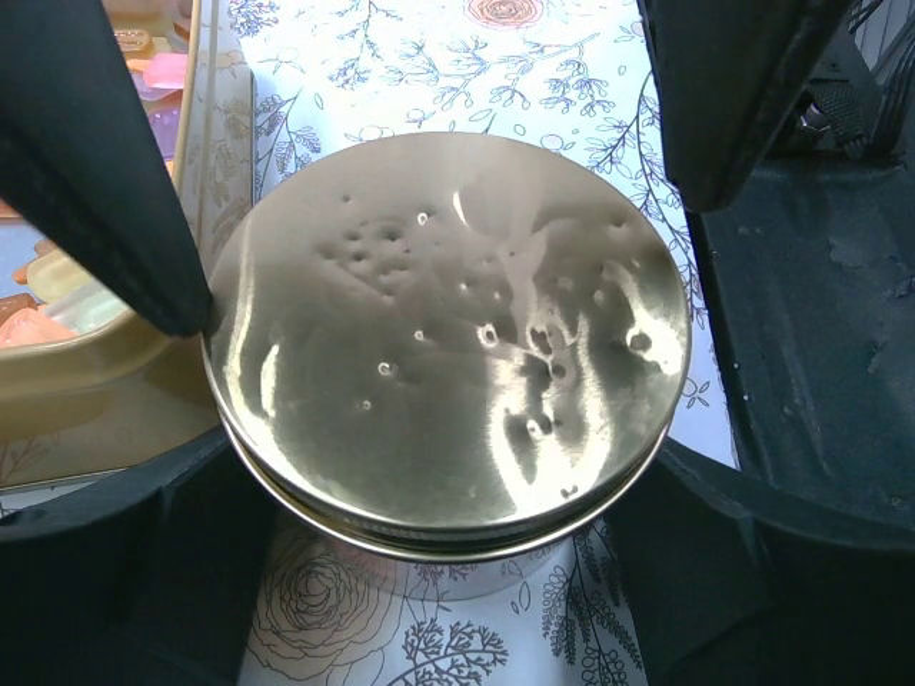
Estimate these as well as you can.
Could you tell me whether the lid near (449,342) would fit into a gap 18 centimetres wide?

Yes.

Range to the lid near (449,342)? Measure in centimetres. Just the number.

8.8

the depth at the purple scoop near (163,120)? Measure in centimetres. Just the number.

19.5

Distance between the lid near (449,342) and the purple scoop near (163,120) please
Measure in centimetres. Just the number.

16.7

